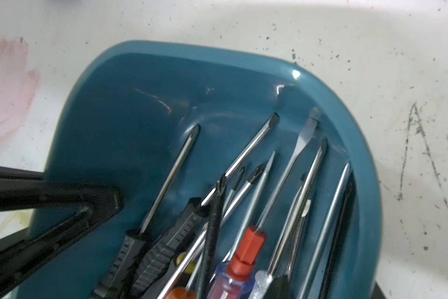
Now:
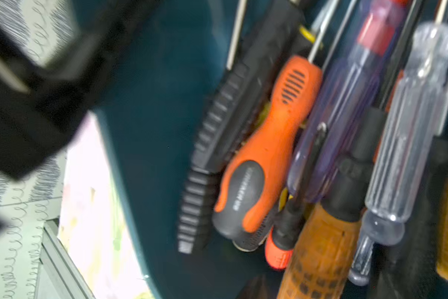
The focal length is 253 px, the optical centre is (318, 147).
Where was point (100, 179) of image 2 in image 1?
out of view
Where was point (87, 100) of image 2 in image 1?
moved
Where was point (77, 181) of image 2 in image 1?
out of view
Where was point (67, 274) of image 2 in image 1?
out of view
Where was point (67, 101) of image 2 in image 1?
moved
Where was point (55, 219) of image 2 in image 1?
out of view
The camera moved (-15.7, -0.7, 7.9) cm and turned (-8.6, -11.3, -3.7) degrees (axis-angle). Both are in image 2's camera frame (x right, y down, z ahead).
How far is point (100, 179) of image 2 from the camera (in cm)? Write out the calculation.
Match in image 1: out of view, so can't triangulate
Depth by eye ≈ 32.6 cm
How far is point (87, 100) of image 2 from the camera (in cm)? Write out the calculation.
Match in image 1: it moved, so can't triangulate
Depth by eye ≈ 7.5 cm
